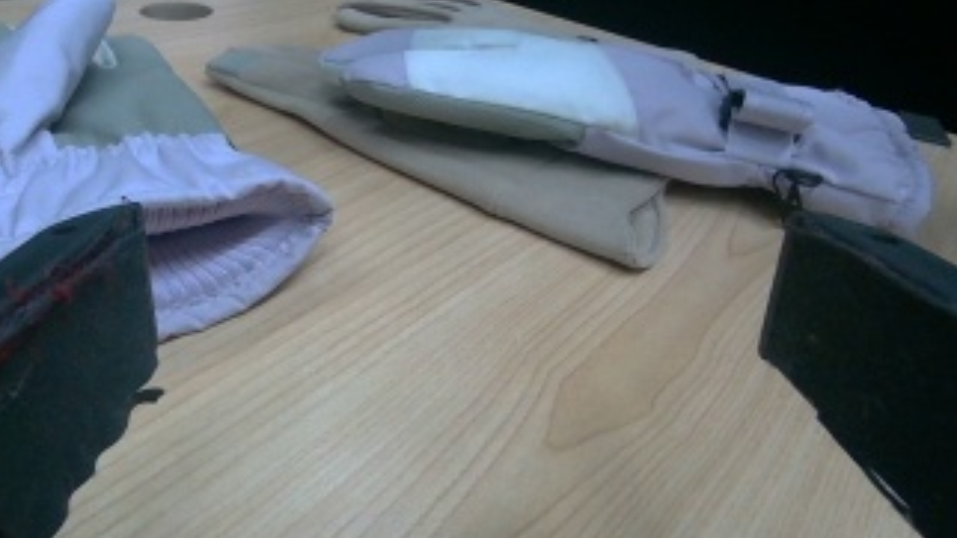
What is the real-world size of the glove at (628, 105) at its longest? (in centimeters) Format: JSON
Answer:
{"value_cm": 23.7}
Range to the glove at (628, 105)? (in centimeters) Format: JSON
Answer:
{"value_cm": 25.7}
